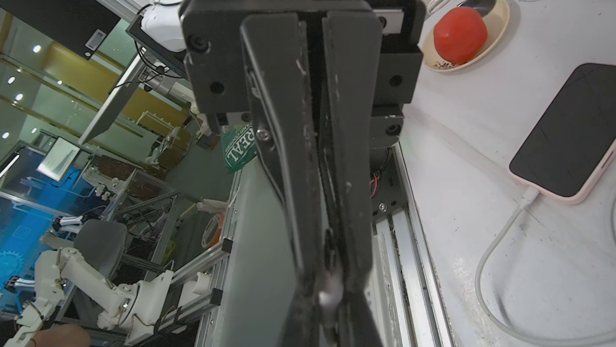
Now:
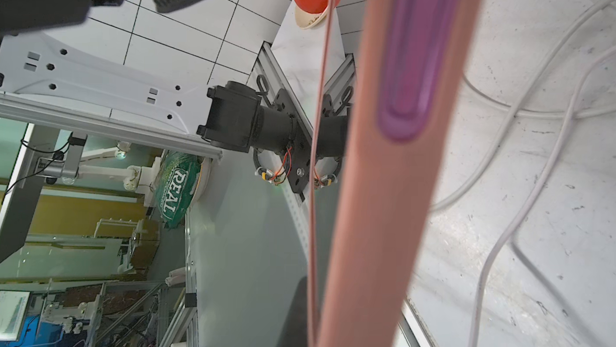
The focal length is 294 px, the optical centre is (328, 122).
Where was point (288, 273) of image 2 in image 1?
hidden
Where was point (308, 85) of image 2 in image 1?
[413, 125]
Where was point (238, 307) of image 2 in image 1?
[275, 283]
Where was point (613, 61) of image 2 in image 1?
out of view
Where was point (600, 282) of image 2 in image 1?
out of view
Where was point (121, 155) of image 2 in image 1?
hidden
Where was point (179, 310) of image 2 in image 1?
[214, 248]
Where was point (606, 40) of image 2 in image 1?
out of view
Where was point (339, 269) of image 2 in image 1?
moved
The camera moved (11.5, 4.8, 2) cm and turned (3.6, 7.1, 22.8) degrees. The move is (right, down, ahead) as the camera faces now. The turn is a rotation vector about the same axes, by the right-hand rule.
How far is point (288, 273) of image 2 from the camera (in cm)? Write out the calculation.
Same point in image 1: hidden, so can't triangulate
Depth by eye ≈ 41.5 cm
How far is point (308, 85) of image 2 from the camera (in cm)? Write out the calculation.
Same point in image 1: (413, 125)
Lens distortion: small
Corrected for the turn = (413, 125) rotated by (-3.6, -7.1, -22.8) degrees = (374, 117)
Disparity in x = 374 - 308 = 66 px
Pixels from centre = 374 - 328 = 46 px
Depth = (focal length × move right - pixels from centre × move ahead) / disparity = (294 × 11.5 - 46 × 2) / 66 = (3381 - 92) / 66 = 3289 / 66 = 49.8 cm
